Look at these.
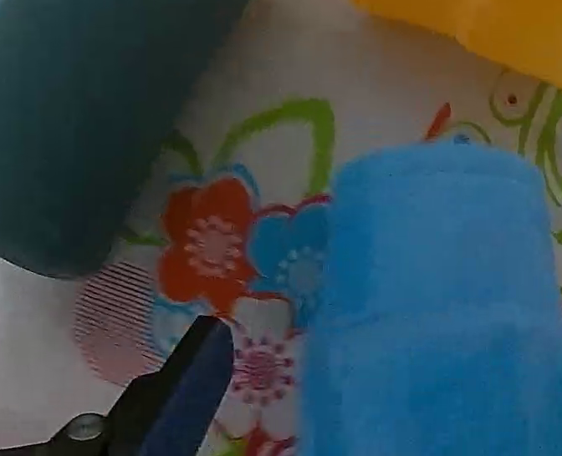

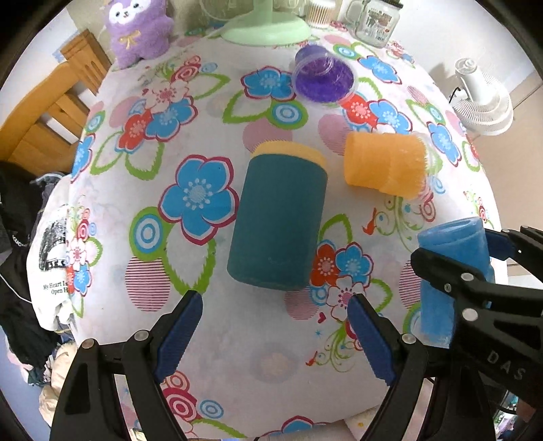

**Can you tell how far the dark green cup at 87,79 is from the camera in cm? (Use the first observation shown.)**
11.1 cm.

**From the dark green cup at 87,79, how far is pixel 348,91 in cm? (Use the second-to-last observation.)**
8.0 cm.

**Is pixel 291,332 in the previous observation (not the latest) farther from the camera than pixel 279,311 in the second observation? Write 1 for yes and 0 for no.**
0

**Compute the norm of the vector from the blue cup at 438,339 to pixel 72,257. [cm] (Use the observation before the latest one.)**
8.7 cm.

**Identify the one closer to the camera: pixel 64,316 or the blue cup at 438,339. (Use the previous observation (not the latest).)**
The blue cup at 438,339.

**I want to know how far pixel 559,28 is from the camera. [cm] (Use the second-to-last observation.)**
10.1 cm.

